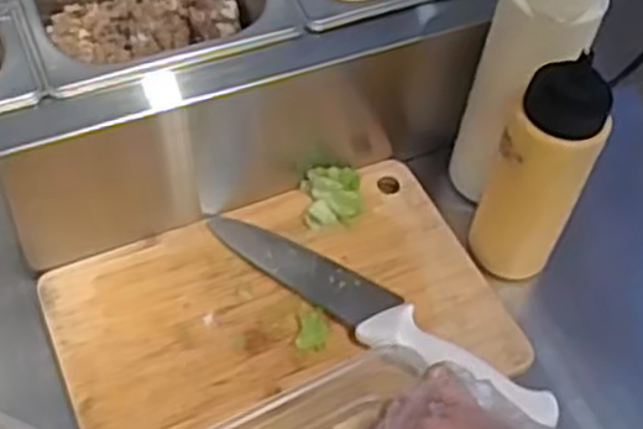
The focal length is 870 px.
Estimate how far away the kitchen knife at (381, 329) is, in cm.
60.0
